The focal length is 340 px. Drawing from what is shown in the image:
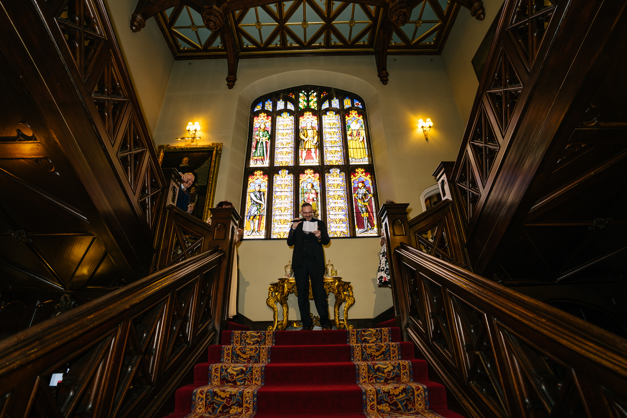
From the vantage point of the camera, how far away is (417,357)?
8.48ft

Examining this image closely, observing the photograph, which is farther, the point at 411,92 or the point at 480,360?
the point at 411,92

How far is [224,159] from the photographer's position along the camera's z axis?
256 inches

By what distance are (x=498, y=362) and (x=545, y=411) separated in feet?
0.92

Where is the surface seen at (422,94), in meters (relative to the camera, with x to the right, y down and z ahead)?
(2.41, -2.54, 7.48)

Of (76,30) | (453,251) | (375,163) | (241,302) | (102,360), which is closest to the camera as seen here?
(102,360)

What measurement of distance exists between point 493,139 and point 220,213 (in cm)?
268

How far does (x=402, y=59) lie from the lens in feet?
26.3

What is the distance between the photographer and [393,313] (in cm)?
467

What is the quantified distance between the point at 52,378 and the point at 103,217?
3.17m

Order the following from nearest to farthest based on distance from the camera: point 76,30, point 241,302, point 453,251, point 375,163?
1. point 76,30
2. point 453,251
3. point 241,302
4. point 375,163

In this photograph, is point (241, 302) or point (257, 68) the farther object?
point (257, 68)

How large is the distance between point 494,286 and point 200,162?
5.79 metres

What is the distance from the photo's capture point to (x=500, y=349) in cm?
170

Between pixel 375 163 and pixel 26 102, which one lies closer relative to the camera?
pixel 26 102

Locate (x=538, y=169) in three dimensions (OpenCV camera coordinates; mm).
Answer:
(1530, -269, 2291)

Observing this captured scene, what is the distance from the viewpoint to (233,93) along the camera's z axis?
24.6 feet

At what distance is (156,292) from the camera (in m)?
2.14

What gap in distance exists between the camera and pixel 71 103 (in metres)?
2.23

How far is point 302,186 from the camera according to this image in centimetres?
671

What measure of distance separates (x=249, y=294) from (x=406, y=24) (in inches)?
264

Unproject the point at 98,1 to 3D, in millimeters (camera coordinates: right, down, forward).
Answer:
(-1569, -1512, 2459)

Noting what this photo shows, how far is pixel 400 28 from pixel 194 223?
6652 mm
